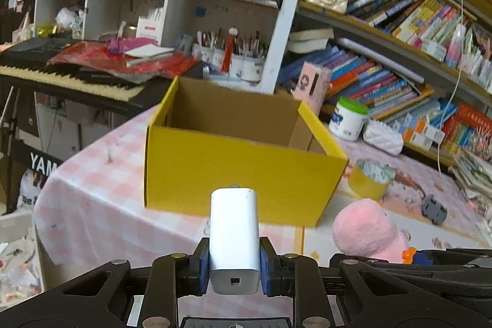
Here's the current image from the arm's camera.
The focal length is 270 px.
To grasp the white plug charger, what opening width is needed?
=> 24 mm.
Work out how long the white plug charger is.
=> 58 mm.
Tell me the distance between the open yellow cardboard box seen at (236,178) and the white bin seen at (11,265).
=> 1099 mm.
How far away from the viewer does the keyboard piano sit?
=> 660 mm.
